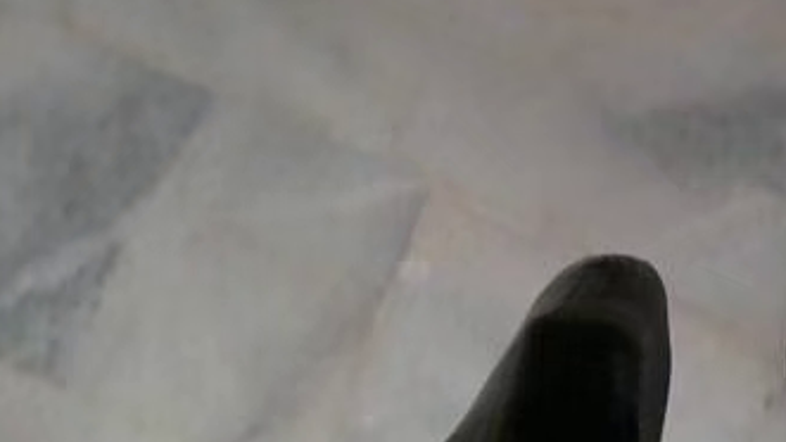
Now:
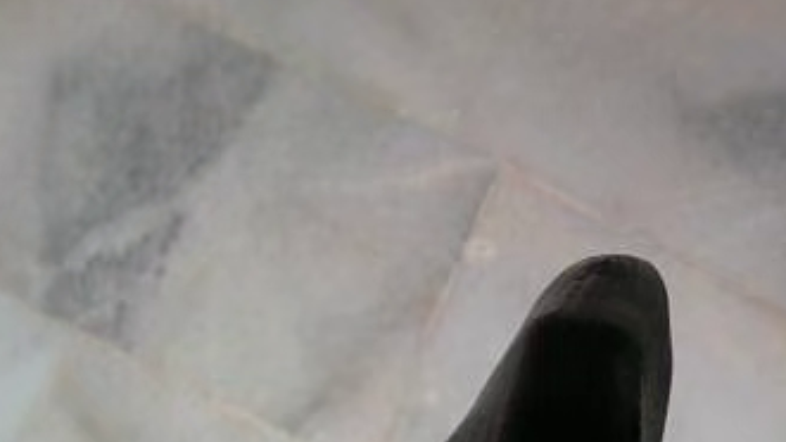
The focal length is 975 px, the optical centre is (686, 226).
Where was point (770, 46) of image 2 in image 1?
[692, 59]
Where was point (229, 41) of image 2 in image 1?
[164, 74]
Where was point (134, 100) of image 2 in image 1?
[69, 136]
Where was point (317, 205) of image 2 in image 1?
[252, 232]
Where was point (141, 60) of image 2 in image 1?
[77, 96]
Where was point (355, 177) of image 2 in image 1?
[290, 202]
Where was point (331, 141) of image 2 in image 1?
[266, 168]
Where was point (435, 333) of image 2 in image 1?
[372, 355]
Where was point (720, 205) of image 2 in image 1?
[649, 215]
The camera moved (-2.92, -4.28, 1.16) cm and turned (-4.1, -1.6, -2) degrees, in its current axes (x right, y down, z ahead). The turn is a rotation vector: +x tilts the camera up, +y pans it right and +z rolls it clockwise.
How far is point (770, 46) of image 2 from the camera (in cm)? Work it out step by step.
Same point in image 1: (692, 59)
Lens distortion: small
With the camera's turn undone = (692, 59) rotated by (4.1, 1.6, 2) degrees = (727, -13)
Disparity in y = -13 - 46 = -59 px
Pixels from centre = -13 - 226 = -239 px
Depth = (focal length * move down - pixels from centre * move ahead) / disparity = (975 * (-4.28) - (-239) * 1.16) / (-59) = (-4173 - (-277.24)) / (-59) = -3895.76 / (-59) = 66.0 cm
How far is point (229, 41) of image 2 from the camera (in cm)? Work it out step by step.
Same point in image 1: (164, 74)
Lens distortion: small
With the camera's turn undone = (164, 74) rotated by (4.1, 1.6, 2) degrees = (198, -13)
Disparity in y = -13 - 41 = -54 px
Pixels from centre = -13 - 226 = -239 px
Depth = (focal length * move down - pixels from centre * move ahead) / disparity = (975 * (-4.28) - (-239) * 1.16) / (-54) = (-4173 - (-277.24)) / (-54) = -3895.76 / (-54) = 72.1 cm
